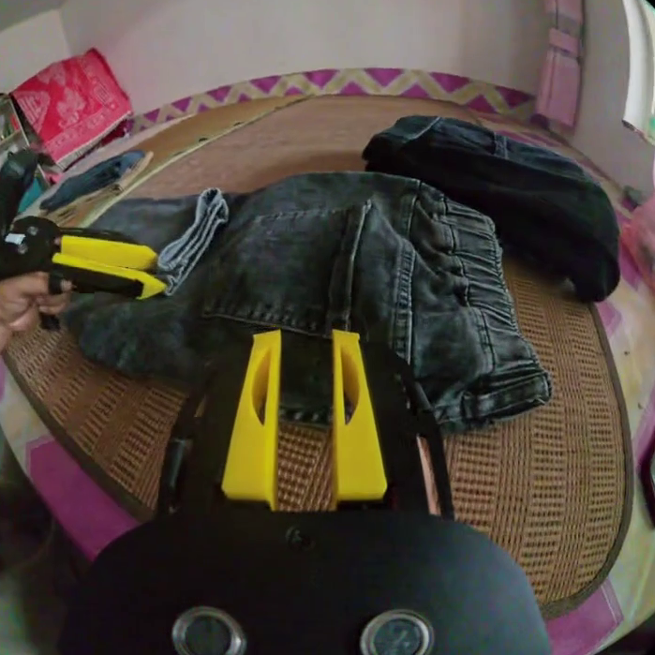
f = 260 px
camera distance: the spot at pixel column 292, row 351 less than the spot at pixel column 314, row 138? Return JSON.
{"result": true}
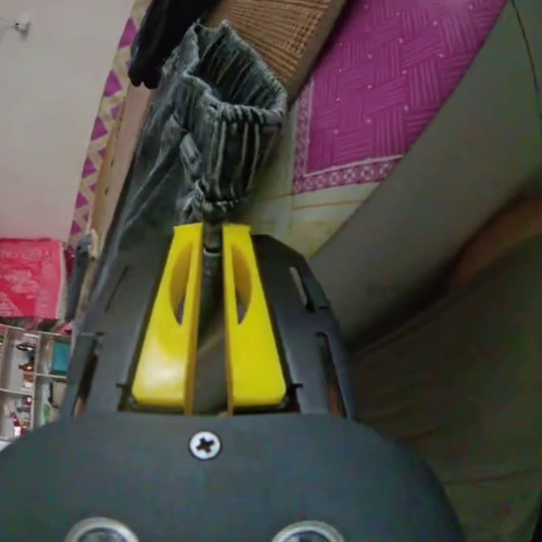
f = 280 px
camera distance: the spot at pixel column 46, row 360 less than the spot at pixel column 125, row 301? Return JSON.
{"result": false}
